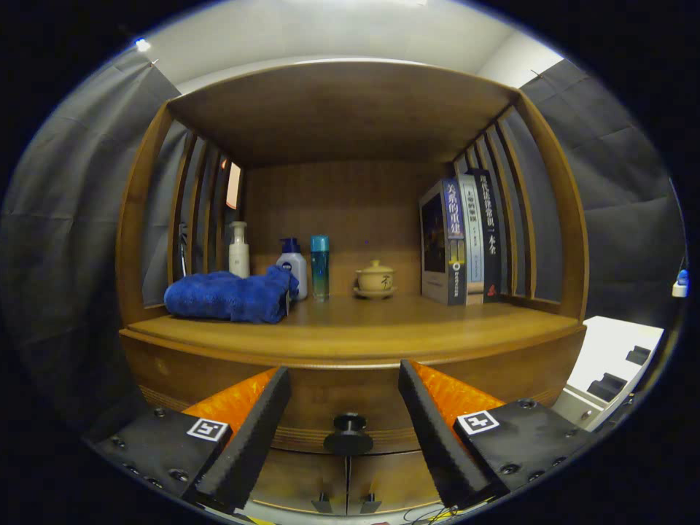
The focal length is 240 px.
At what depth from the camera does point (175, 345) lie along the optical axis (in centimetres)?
17.2

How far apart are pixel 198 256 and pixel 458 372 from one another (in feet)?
1.442

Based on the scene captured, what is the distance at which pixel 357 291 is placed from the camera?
0.487 meters

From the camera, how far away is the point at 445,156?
1.641 feet

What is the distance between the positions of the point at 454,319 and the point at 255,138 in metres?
0.513

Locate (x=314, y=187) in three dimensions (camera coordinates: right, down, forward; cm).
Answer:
(-8.5, -21.2, 55.2)

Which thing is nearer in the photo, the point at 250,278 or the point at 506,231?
the point at 250,278

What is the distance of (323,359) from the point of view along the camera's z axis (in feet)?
0.548

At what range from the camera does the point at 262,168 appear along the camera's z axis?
553mm

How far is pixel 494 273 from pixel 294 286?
349 mm

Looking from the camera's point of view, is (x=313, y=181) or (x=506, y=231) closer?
(x=506, y=231)

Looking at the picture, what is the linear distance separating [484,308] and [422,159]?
429 millimetres

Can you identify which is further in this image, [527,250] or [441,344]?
[527,250]

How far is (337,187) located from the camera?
552 mm

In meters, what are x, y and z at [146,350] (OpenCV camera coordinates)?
(-0.218, 0.105, 0.168)

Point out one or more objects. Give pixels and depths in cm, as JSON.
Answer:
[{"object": "white pump bottle", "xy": [239, 250], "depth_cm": 46.7}, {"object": "slim teal bottle", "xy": [319, 267], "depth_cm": 47.8}, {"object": "small lidded ceramic cup", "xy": [375, 278], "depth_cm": 46.3}, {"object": "folded blue towel", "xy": [230, 295], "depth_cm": 25.8}, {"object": "drawer", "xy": [345, 407], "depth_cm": 15.5}]

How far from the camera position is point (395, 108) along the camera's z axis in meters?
0.322

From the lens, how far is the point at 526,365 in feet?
0.529
